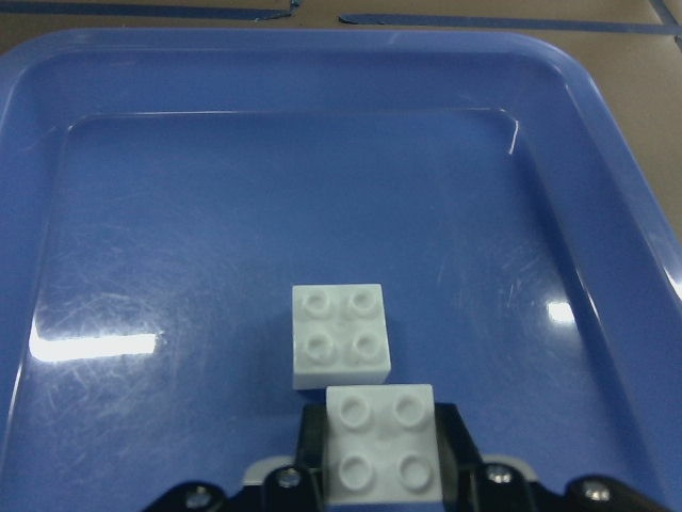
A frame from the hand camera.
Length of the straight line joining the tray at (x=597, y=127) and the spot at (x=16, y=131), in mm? 241mm
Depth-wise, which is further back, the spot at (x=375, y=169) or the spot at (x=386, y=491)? the spot at (x=375, y=169)
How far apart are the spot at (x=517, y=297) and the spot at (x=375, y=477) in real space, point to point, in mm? 101mm
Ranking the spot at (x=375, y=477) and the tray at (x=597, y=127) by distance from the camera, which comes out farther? the tray at (x=597, y=127)
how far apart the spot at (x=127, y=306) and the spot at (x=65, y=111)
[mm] 101mm
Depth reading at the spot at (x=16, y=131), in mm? 196mm
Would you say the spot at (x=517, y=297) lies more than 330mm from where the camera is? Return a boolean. false
